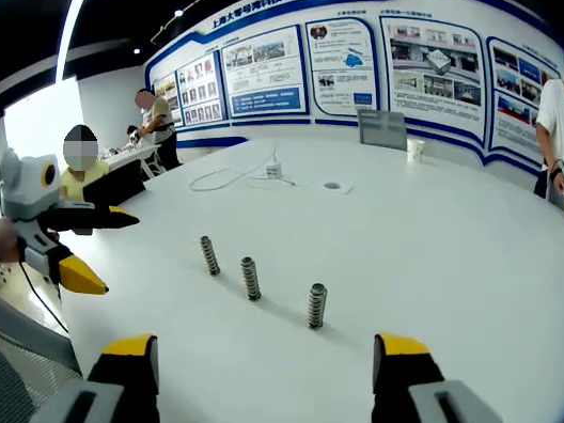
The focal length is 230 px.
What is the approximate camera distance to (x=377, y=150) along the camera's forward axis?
35.78 inches

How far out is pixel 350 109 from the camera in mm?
1991

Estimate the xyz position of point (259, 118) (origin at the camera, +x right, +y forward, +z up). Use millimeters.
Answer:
(-272, 2651, 1182)

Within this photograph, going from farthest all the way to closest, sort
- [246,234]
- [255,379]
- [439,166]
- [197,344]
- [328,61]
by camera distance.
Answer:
[328,61], [439,166], [246,234], [197,344], [255,379]

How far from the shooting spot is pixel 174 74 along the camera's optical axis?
9.973 ft

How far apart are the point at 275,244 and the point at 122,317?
0.832ft

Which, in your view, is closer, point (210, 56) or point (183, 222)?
point (183, 222)

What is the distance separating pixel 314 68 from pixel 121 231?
2.272 m

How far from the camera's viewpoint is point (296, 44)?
189.8 centimetres

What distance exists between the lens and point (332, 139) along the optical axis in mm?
2281

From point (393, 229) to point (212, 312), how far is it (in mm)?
318

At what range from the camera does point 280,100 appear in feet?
7.782

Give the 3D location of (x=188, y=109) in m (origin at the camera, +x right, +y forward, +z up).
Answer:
(-1.524, 3.270, 1.753)

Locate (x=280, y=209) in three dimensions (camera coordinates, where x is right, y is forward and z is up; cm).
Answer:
(-0.3, 45.0, 0.3)

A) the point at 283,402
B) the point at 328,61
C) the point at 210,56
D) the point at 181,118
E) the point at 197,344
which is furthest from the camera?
the point at 181,118

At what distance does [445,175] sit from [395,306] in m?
0.632

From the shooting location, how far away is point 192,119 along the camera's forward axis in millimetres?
3332

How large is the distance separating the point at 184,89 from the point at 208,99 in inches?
26.27

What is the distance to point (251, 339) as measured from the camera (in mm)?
201

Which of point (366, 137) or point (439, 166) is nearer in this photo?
point (439, 166)

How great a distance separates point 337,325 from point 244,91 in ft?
9.612

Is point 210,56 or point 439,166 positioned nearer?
point 439,166

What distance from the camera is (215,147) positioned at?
3.376 meters
